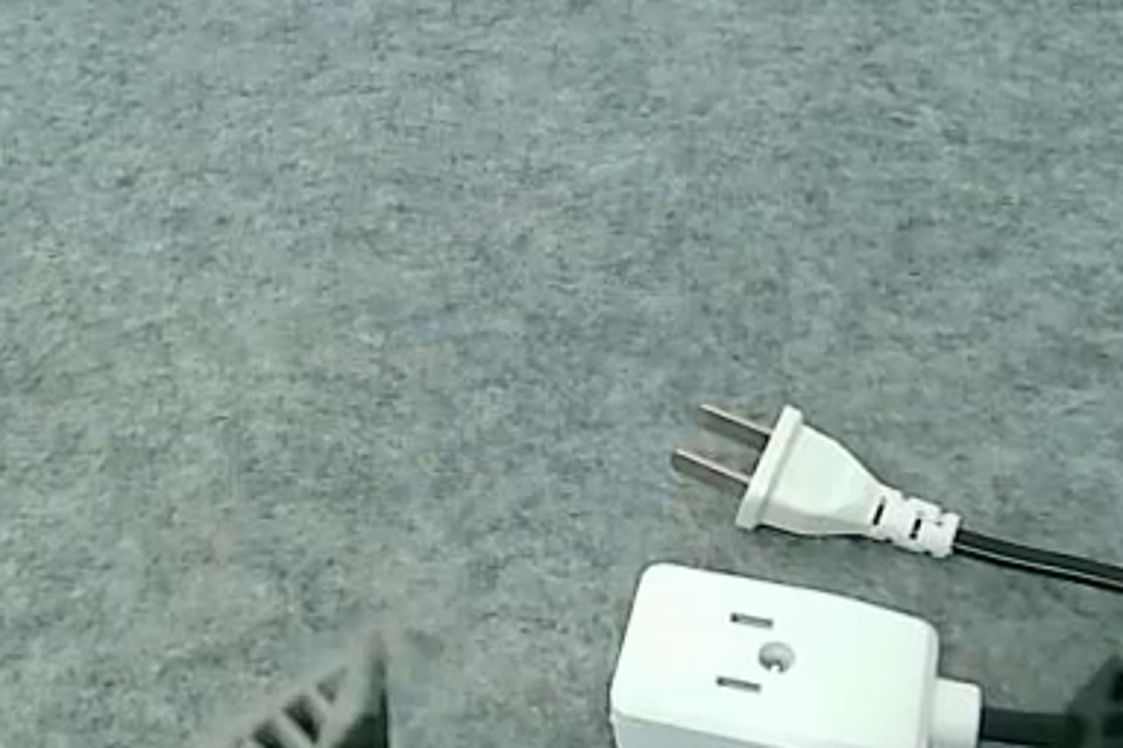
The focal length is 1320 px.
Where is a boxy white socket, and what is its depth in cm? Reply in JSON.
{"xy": [784, 684], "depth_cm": 21.4}
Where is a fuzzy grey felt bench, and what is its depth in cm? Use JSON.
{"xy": [33, 274], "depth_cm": 30.8}
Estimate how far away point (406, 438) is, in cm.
27.4
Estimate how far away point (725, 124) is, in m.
0.331
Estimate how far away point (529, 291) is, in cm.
29.8
